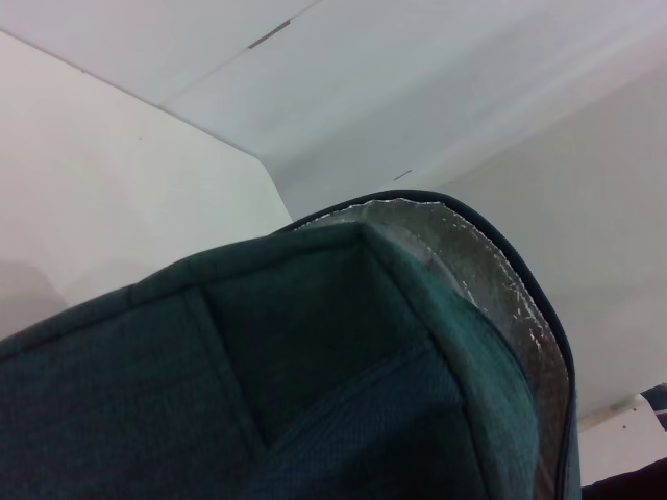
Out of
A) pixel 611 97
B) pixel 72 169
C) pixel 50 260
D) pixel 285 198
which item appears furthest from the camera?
pixel 611 97

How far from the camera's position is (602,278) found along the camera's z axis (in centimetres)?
138.2

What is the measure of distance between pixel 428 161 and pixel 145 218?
80.8 cm

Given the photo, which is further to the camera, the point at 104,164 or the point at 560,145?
the point at 560,145

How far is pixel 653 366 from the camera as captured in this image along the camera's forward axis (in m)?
1.40

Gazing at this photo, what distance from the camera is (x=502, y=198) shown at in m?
1.40

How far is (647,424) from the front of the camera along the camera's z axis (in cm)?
150.5

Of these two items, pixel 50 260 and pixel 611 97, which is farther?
pixel 611 97

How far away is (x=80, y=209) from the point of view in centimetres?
40.1

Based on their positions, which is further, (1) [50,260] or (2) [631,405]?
(2) [631,405]

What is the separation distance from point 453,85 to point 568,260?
26.43 inches

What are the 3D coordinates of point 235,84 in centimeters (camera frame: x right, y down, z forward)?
(-8.8, -16.1, 61.0)

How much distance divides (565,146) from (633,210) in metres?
0.20

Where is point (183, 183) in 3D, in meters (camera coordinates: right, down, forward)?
(-0.129, -0.062, 0.572)

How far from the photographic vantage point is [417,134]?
101.0 centimetres

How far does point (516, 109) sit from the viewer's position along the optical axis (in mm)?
1123

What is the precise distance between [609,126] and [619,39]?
1.242 ft

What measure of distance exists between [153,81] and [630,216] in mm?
1131

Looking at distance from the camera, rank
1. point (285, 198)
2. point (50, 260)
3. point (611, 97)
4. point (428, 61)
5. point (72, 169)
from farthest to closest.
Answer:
point (611, 97)
point (285, 198)
point (428, 61)
point (72, 169)
point (50, 260)

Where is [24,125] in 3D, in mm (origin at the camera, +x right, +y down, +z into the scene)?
(-183, -77, 388)

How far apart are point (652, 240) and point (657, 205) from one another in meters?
0.07

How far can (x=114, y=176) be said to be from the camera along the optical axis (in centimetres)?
46.0

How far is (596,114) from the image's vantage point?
1345mm
